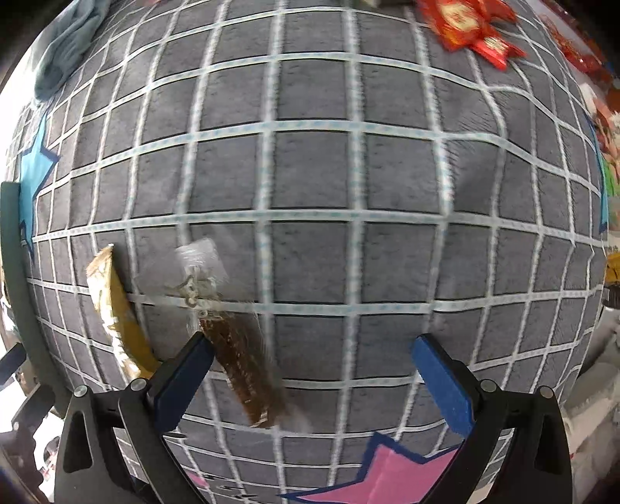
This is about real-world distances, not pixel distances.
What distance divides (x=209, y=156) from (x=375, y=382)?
15.0 centimetres

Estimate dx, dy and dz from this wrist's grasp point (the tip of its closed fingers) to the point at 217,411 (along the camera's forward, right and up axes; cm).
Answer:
(0.6, -6.7, -6.9)

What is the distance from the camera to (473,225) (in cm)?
10.0

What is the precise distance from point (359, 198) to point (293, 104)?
5.4cm

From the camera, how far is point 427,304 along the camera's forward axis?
0.362 ft

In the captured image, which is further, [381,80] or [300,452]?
[300,452]

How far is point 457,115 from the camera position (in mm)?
88

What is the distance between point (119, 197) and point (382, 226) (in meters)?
0.150

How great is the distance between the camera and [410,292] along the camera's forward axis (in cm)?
10.9

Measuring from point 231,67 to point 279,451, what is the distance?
255 millimetres

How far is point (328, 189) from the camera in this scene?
0.331ft

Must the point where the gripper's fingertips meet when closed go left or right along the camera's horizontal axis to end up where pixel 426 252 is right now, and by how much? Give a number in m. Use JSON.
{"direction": "right", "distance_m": 0.054}

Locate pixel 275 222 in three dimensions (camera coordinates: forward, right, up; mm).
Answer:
(106, -16, 18)

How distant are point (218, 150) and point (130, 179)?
0.062 meters

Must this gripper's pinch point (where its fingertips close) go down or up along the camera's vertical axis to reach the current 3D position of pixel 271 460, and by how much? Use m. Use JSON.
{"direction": "down", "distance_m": 0.127}

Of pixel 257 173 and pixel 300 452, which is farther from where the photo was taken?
pixel 300 452

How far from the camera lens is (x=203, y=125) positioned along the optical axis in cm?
9.6

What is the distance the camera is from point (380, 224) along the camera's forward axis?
10.3cm

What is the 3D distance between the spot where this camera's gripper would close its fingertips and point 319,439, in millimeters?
89

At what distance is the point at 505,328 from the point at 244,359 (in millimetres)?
160

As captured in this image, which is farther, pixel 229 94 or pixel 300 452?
pixel 300 452

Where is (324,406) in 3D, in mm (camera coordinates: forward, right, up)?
(127, 8, -89)

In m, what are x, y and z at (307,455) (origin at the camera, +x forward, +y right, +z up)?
(0.140, -0.003, -0.150)

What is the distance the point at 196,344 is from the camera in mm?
108

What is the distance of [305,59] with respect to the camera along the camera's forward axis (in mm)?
86
